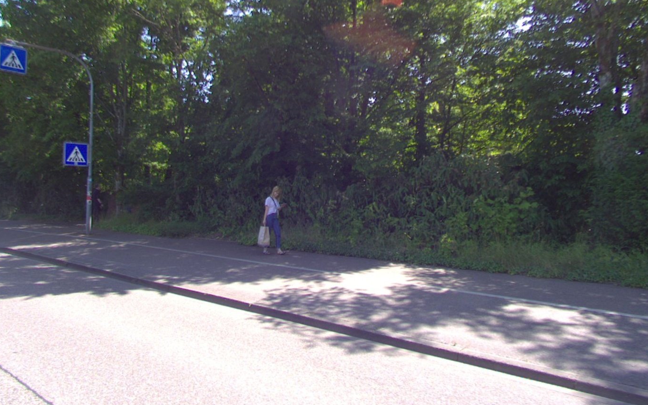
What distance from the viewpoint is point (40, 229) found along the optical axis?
845 inches

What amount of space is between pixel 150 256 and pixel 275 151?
424cm

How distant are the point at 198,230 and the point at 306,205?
410 cm

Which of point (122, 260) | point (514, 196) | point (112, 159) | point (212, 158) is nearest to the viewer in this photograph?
point (514, 196)

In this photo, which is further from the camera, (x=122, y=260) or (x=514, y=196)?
(x=122, y=260)

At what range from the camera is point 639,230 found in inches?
340

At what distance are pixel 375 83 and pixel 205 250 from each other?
670 centimetres

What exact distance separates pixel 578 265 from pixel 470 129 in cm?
883

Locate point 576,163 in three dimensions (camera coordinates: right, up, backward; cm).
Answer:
(592, 90, -1133)

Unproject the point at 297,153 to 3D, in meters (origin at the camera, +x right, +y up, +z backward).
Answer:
(-0.79, 1.44, -14.04)

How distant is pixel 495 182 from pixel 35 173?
2197 centimetres

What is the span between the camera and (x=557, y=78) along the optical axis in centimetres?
997

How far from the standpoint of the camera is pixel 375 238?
11.2 metres

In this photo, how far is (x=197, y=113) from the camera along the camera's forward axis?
17.8 metres

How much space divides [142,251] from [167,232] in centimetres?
307

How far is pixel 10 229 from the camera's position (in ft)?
68.2

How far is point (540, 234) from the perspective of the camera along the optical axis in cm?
1076

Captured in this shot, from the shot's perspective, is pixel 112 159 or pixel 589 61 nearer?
pixel 589 61

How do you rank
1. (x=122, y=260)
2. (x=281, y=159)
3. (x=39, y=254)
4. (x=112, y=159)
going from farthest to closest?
(x=112, y=159)
(x=281, y=159)
(x=39, y=254)
(x=122, y=260)

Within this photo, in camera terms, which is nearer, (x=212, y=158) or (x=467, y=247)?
(x=467, y=247)

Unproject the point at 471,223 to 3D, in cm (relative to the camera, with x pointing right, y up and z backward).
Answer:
(308, -41, -1006)

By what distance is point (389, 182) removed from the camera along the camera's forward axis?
12.4 meters

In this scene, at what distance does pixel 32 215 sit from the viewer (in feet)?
86.5
